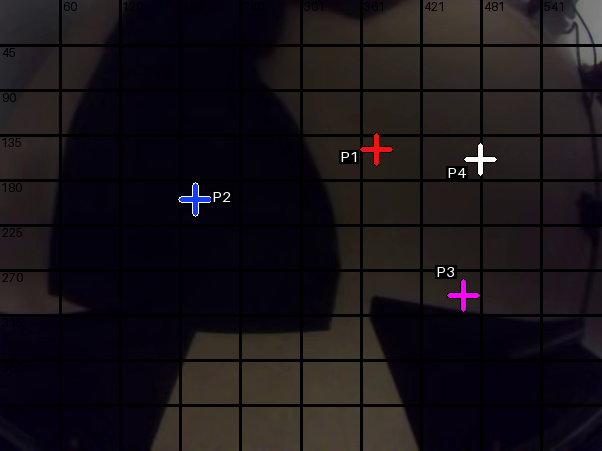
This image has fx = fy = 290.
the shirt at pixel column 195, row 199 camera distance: 20 cm
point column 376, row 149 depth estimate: 21 cm
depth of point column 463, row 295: 20 cm
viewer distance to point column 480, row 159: 22 cm
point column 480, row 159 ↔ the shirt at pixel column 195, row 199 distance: 24 cm
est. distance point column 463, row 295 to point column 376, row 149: 13 cm
